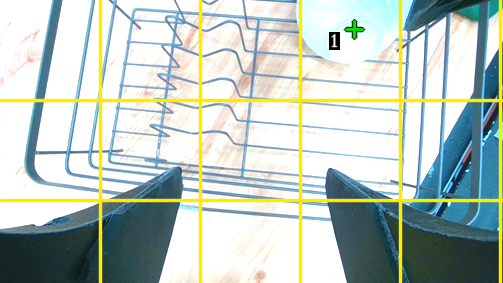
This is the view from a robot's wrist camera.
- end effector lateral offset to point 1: right: 3.7 inches
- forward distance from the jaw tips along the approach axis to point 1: 6.1 inches
